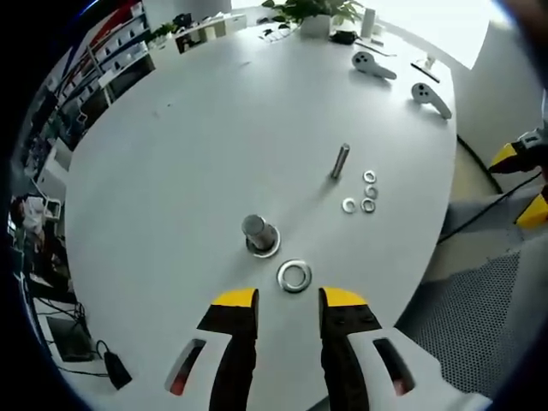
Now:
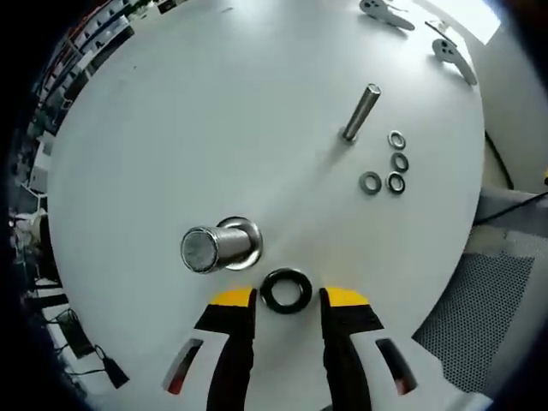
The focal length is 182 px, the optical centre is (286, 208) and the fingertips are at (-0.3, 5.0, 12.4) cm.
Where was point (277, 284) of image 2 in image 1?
[288, 271]
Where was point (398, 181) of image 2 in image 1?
[370, 204]
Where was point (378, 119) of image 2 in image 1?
[357, 162]
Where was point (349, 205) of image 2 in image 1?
[334, 223]
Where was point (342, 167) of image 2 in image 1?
[330, 196]
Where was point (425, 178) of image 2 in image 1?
[394, 204]
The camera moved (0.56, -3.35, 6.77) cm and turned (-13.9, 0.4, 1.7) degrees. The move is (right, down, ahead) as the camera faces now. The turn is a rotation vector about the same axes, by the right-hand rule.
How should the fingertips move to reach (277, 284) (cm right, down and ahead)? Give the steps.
Same point in image 1: (288, 271)
Lens distortion: small
Corrected for the turn = (288, 271) rotated by (13.9, -0.4, -1.7) degrees = (288, 224)
Shift in y = 224 - 284 = -60 px
Pixels from centre = 224 - 208 = 16 px
Depth = (focal length * move down - pixels from centre * move ahead) / shift = (182 * (-3.35) - 16 * 6.77) / (-60) = (-609.7 - 108.32) / (-60) = -718.02 / (-60) = 12.0 cm
Right of the camera ~ -0.6 cm
Down from the camera ~ 5.3 cm
From the fingertips = (right, down, depth) - fingertips = (-0.6, 5.3, 12.0) - (-0.3, 5.0, 12.4) = (-0.3, 0.3, -0.4) cm
Between the fingers? yes
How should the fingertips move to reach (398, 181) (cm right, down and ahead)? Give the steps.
Same point in image 1: (370, 204)
Lens distortion: too large to triangulate
Estimated depth ~ 13.1 cm
Right of the camera ~ 9.5 cm
Down from the camera ~ -2.4 cm
From the fingertips = (right, down, depth) - fingertips = (9.5, -2.4, 13.1) - (-0.3, 5.0, 12.4) = (9.8, -7.4, 0.7) cm
Between the fingers? no
